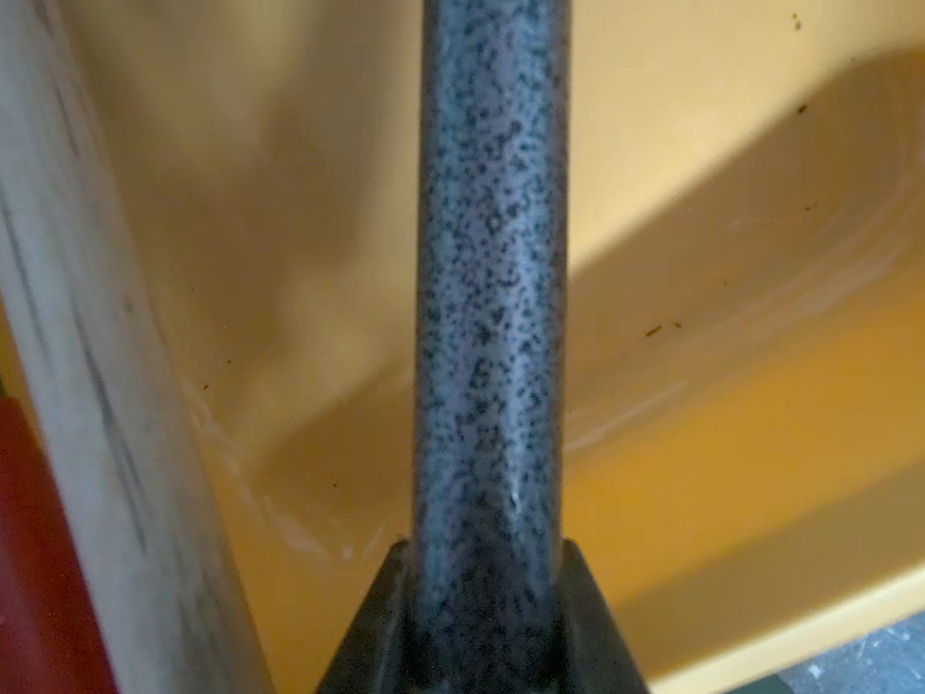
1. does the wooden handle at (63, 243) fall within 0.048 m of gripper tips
no
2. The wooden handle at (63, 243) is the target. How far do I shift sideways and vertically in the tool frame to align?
left: 0.067 m, up: 0.058 m
